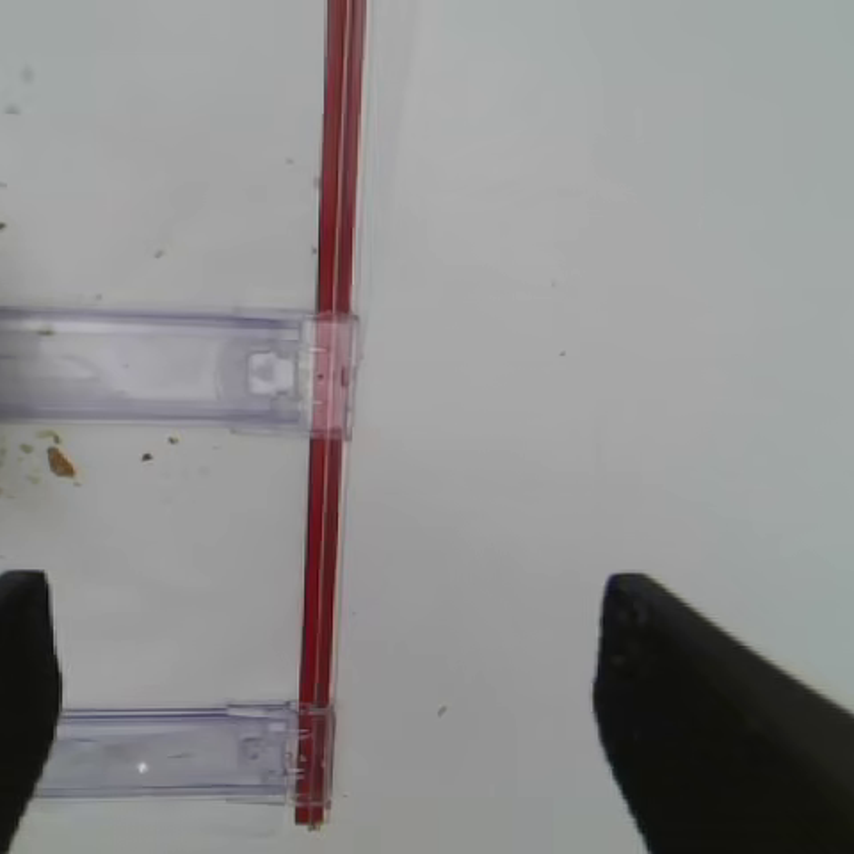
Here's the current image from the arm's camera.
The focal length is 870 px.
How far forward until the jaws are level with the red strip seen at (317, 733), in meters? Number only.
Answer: 0.139
